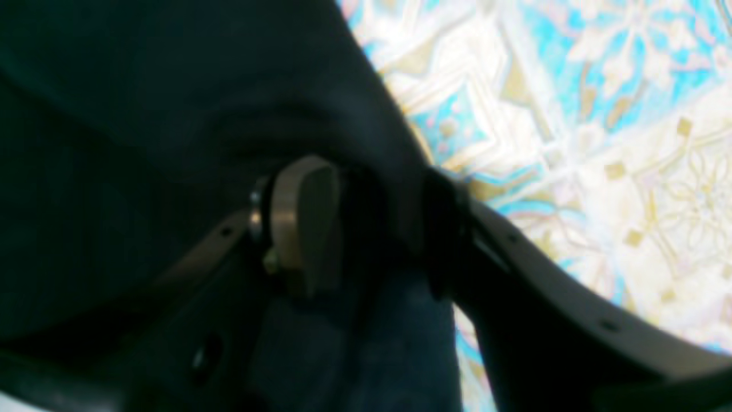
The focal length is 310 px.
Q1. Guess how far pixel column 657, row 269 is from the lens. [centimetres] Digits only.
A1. 14.7

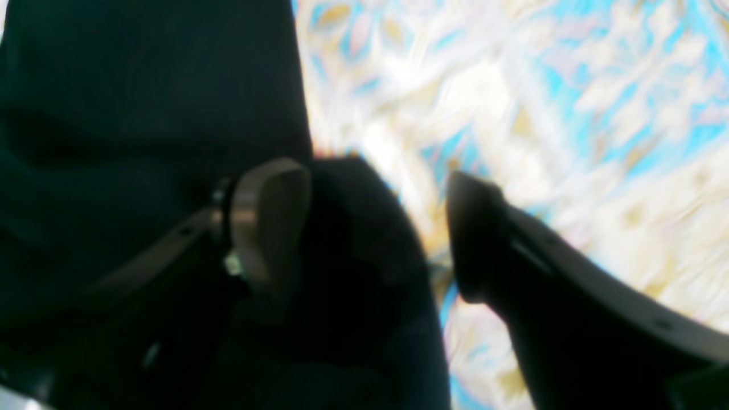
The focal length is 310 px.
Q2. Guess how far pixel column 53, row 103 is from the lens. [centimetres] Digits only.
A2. 14.2

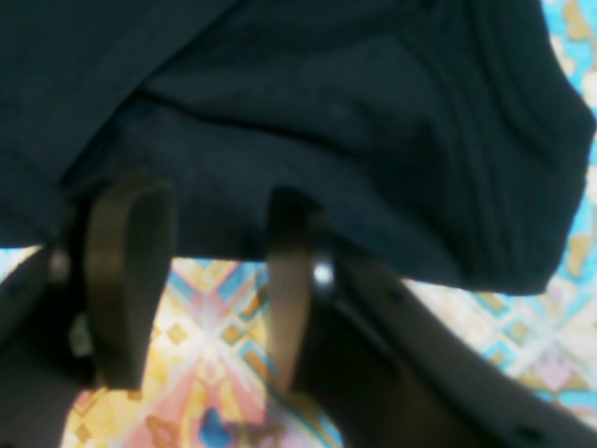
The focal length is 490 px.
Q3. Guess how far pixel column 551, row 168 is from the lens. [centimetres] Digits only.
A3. 18.7

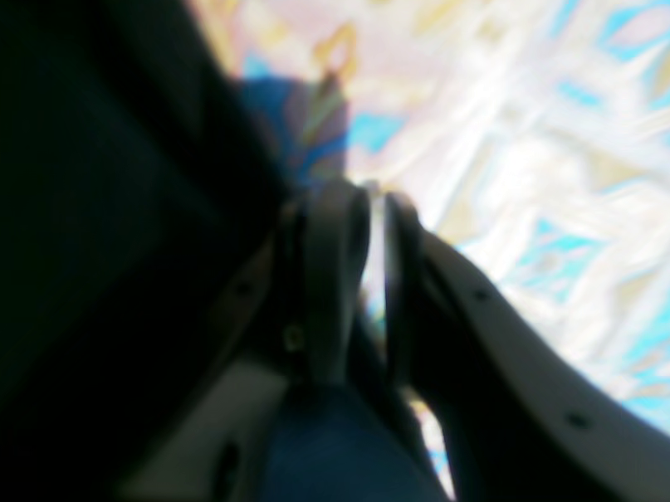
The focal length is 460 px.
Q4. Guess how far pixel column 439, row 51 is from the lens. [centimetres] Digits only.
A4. 11.7

